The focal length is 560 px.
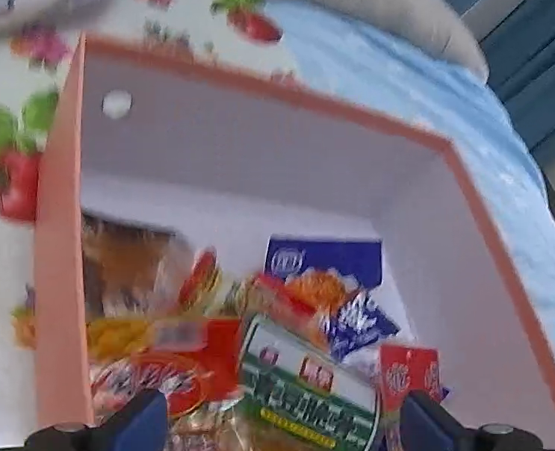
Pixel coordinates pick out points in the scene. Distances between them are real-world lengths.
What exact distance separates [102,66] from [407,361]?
0.273 m

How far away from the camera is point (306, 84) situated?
60.0 cm

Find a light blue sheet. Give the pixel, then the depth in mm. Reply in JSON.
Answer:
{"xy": [436, 101], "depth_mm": 757}

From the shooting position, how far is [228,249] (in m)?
0.411

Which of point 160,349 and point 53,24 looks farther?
point 53,24

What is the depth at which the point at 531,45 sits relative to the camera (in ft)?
7.044

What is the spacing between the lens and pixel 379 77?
702 millimetres

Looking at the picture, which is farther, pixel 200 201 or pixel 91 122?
pixel 200 201

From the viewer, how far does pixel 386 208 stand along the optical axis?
494 millimetres

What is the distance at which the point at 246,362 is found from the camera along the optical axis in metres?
0.291

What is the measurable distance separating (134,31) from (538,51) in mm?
2110

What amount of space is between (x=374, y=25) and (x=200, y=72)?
50.7 cm

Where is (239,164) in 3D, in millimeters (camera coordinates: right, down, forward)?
(-28, -45, 414)

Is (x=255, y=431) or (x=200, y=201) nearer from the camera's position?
(x=255, y=431)

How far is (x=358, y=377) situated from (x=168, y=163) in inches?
7.79

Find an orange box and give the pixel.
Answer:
(59, 266)

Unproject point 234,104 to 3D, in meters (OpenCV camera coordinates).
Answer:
(-0.028, -0.081, 0.366)

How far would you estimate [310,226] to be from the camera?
47.0cm

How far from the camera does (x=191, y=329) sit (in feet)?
0.929
